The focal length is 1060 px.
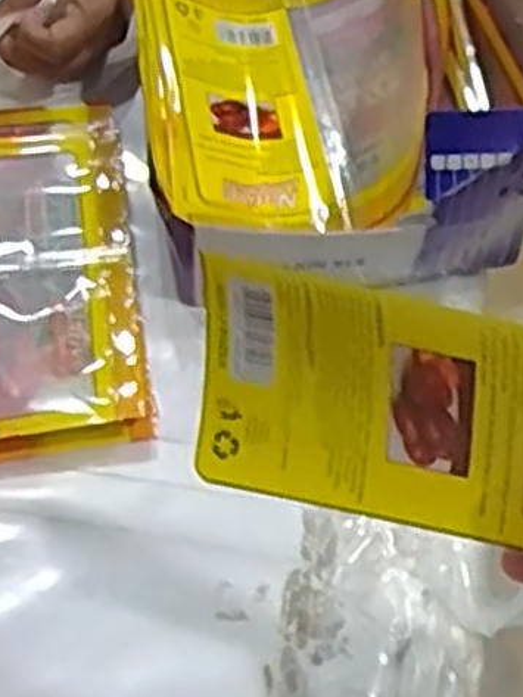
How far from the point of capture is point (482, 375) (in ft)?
1.047

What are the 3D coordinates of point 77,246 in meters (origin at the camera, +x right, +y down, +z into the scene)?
(-0.093, -0.051, 0.527)

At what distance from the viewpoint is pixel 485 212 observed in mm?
511

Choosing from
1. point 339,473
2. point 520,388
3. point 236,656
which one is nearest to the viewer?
point 520,388

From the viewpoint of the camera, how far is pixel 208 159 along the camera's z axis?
545 mm

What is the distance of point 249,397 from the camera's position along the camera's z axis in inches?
14.15

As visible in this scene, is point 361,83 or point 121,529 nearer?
point 121,529

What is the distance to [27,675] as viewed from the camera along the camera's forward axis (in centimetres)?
44.4

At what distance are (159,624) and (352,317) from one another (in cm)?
19.1

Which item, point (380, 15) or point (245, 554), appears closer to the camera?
point (245, 554)

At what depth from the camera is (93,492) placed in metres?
0.487

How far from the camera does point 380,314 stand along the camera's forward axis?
32.2 cm

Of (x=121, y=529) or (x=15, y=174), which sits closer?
(x=121, y=529)

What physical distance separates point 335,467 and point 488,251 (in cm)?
22.6

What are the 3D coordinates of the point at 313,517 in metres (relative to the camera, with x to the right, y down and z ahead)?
(0.023, 0.074, 0.478)

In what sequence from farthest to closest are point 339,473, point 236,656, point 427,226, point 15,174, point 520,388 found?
point 15,174 > point 427,226 > point 236,656 > point 339,473 > point 520,388

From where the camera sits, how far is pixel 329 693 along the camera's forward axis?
444mm

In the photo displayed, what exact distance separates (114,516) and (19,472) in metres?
0.048

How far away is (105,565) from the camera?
0.471m

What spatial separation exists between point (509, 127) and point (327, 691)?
25.6 centimetres

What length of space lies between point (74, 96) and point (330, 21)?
15.7 centimetres

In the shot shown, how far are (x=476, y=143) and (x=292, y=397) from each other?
0.190 meters

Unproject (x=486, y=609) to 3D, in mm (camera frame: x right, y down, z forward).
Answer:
(96, 111, 470)
